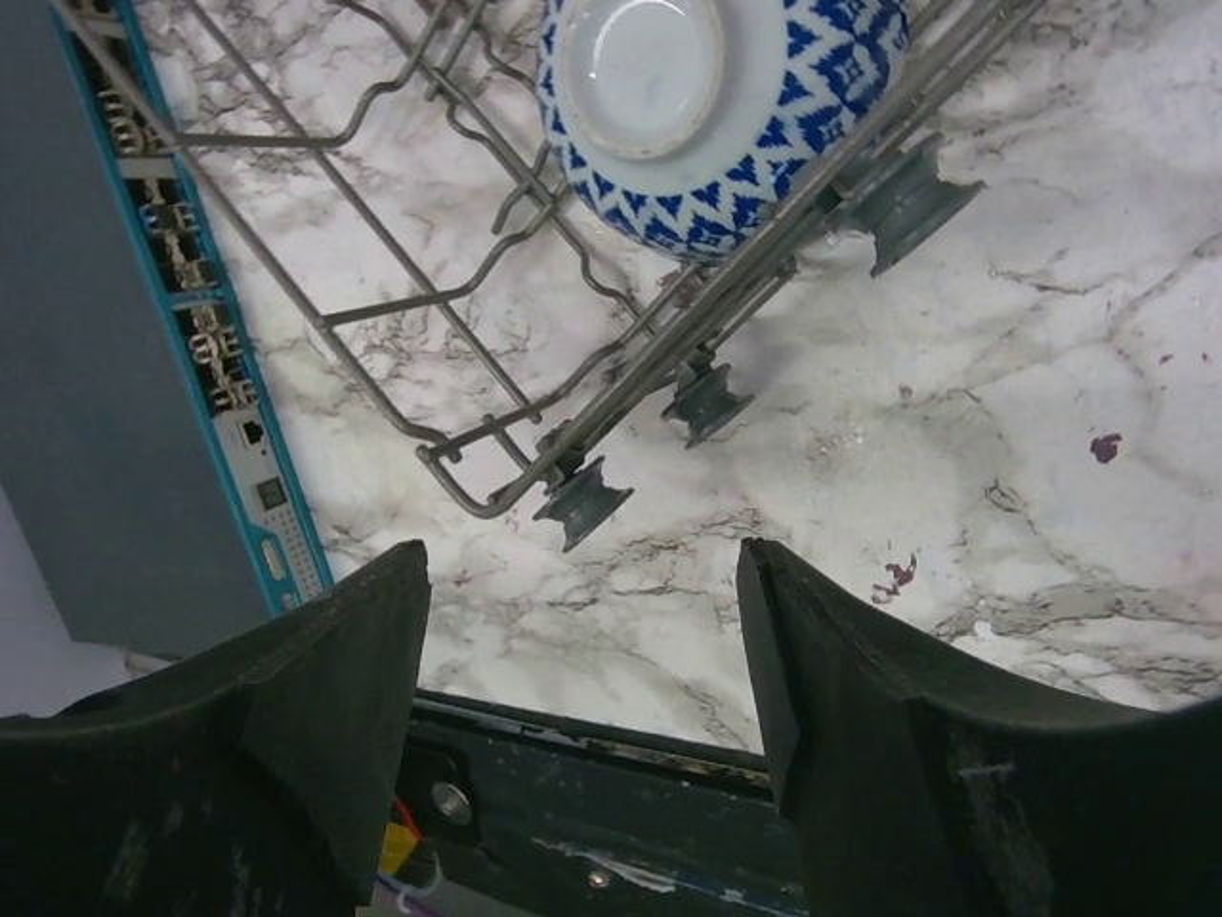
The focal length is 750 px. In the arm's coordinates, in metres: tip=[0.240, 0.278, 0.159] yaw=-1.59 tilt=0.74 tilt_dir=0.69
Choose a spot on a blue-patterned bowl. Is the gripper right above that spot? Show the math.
Blue-patterned bowl: pixel (690, 109)
Going straight down, the gripper lands at: (813, 397)
Error right in the image ~ -0.019 m
Error up in the image ~ 0.091 m
Image right, in the arm's axes = (cos(yaw), sin(yaw)) = (cos(-1.59), sin(-1.59)) = (-0.019, -1.000)
Image up, in the arm's axes = (-sin(yaw), cos(yaw)) = (1.000, -0.019)
Move = error right * image right + error up * image up = -0.019 * (-0.019, -1.000) + 0.091 * (1.000, -0.019) = (0.091, 0.017) m
New position = tip + move = (0.240, 0.278) + (0.091, 0.017) = (0.331, 0.295) m
Distance to move = sqrt(0.091**2 + 0.017**2) = 0.093 m
Lined up (within 0.02 m)? 0.093 >= 0.02, so no
